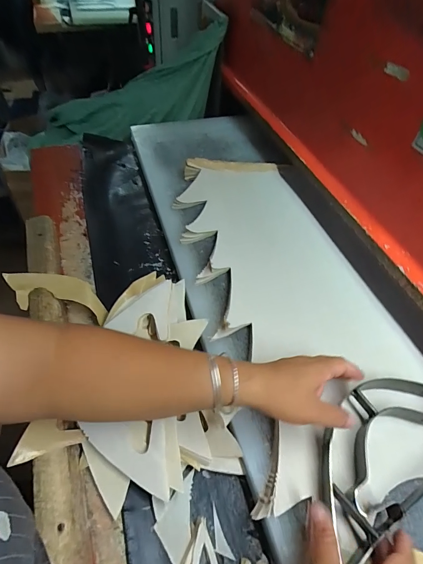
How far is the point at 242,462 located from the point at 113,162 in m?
0.67

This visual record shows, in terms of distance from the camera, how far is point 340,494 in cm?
33.6

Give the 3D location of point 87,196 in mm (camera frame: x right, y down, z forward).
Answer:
(-261, -181, 699)

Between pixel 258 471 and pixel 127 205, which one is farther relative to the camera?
pixel 127 205

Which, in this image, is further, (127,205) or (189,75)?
(189,75)

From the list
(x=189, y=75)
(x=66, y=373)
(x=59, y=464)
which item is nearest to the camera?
(x=66, y=373)

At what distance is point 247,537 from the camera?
366 mm

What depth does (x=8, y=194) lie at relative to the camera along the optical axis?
1448mm

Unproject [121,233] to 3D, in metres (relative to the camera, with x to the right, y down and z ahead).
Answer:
(-0.174, -0.094, 0.641)

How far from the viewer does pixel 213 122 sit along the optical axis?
85.1cm

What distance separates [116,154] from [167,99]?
20.6 centimetres

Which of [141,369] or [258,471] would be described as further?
[258,471]

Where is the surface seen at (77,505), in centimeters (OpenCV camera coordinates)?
(-13.8, 23.1, 34.3)

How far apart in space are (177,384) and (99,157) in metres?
0.62

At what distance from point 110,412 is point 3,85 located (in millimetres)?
2716

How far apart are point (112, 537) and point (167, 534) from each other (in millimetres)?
58

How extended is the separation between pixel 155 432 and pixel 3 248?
4.665ft

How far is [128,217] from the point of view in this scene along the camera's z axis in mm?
664

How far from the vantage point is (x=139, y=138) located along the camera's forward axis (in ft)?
2.51

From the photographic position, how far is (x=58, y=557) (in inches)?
11.97

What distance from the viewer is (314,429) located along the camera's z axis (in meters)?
0.41

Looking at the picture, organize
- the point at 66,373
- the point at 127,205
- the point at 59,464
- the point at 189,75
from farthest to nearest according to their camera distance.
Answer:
the point at 189,75, the point at 127,205, the point at 59,464, the point at 66,373

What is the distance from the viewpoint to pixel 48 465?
0.35 metres
